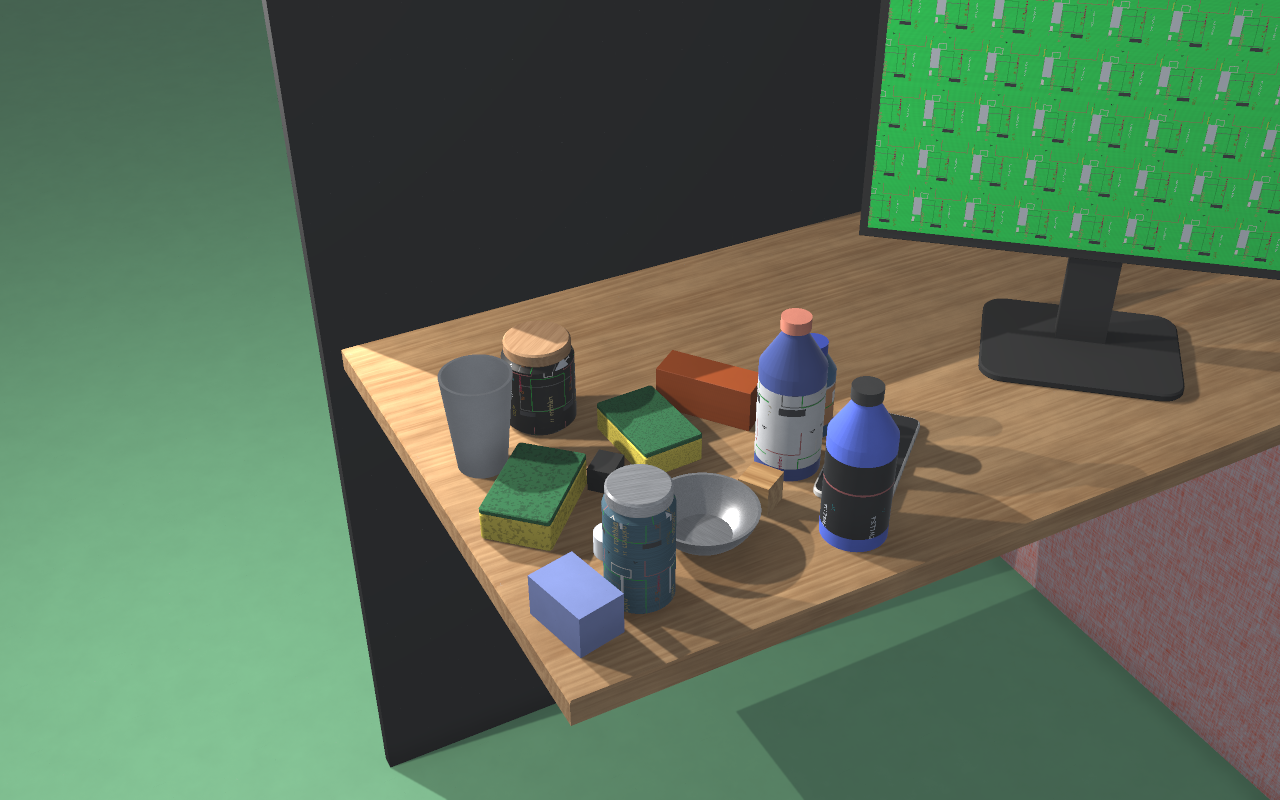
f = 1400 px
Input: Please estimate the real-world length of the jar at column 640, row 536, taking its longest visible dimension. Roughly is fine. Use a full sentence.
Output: From one end to the other, the jar at column 640, row 536 is roughly 13 centimetres.
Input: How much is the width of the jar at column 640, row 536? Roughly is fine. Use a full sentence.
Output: The jar at column 640, row 536 is approximately 6 centimetres in width.
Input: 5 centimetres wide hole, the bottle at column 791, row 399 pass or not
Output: no
